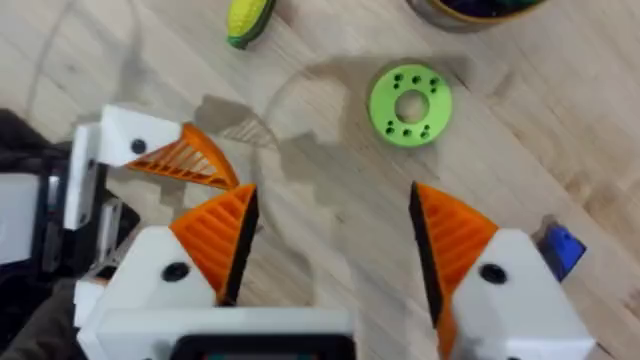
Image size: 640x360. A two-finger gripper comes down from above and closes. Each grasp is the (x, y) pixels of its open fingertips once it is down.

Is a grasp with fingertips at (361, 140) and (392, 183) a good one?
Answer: No

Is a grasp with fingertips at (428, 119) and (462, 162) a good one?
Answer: No

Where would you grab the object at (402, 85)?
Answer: [[409, 107], [412, 53]]

